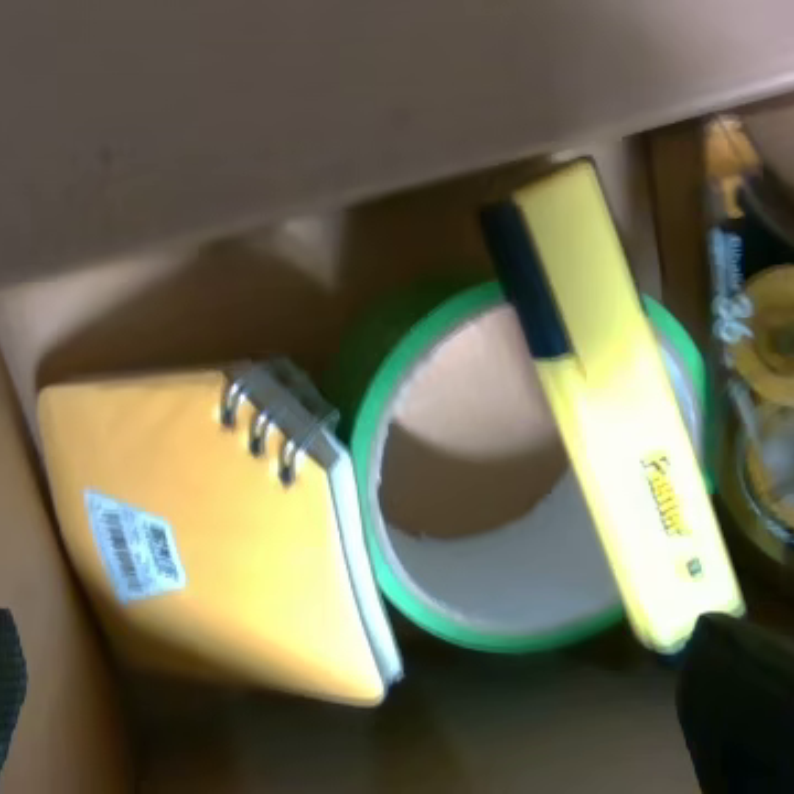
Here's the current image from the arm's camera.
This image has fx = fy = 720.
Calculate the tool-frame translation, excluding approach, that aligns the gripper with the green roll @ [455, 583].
0.03 meters to the right and 0.05 meters down
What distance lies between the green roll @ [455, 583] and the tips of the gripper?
0.09 meters
